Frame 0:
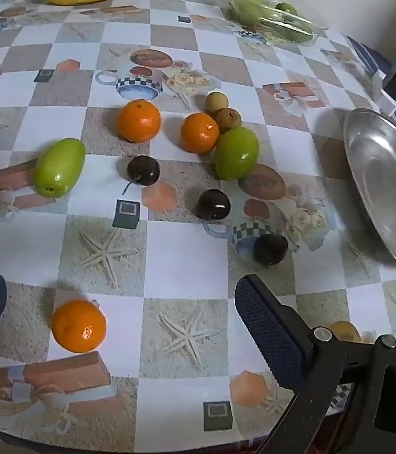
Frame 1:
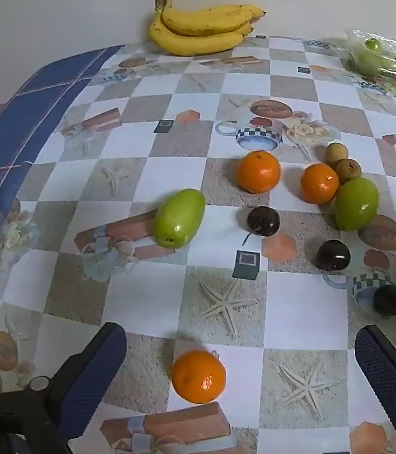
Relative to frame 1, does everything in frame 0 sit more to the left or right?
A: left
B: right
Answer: A: left
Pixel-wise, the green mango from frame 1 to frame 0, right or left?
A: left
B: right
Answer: A: left
